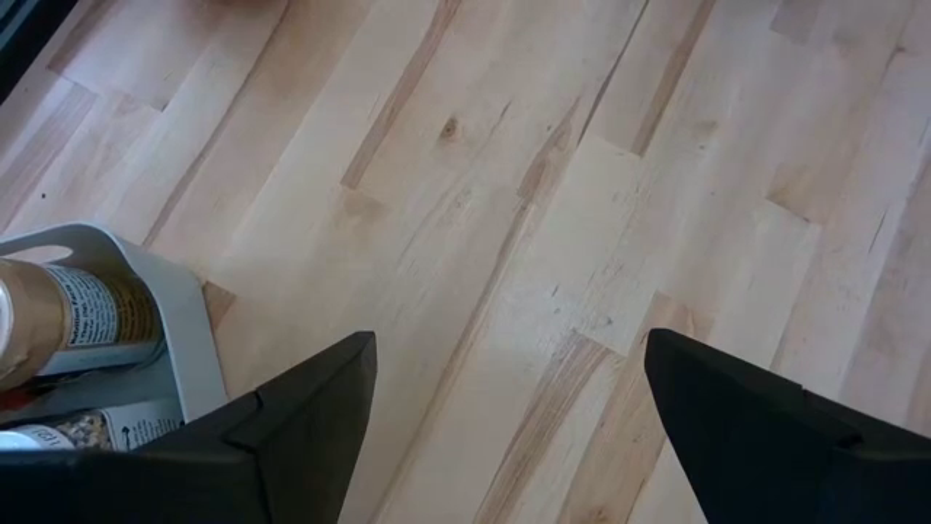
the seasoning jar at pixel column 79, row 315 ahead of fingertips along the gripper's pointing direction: 9.9 cm
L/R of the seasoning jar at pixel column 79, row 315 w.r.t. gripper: Left
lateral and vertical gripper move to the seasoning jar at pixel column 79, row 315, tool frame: Left by 19.2 cm and down by 4.0 cm
